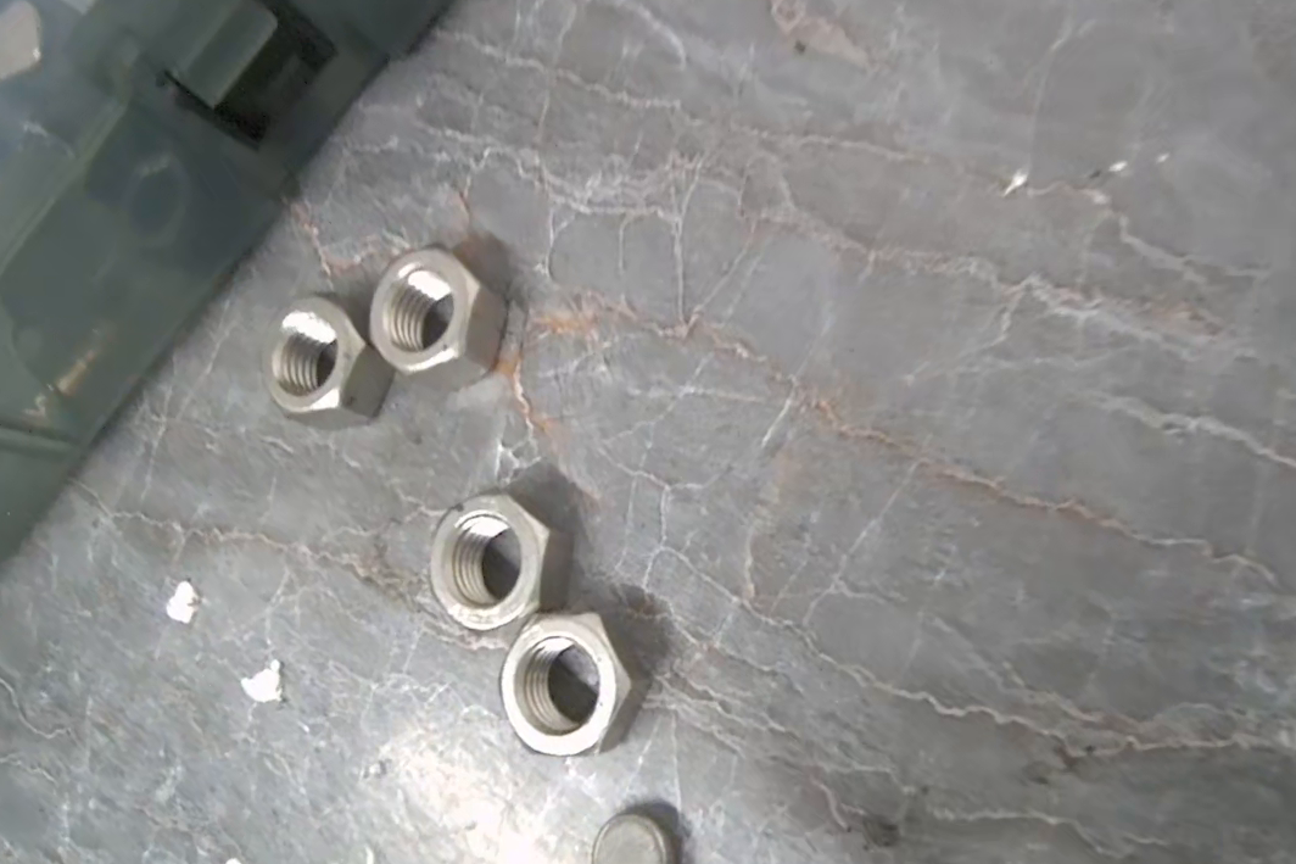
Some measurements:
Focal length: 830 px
**Question:** If the left and right halves of the photo were swapped, would the large silver nut at pixel (436, 317) end up in the right half?
**Answer:** yes

**Question:** Where should a robot be, right or left of the hex nut at pixel (330, 378), to push it away from the side edge of the picture it's nearest?
**Answer:** left

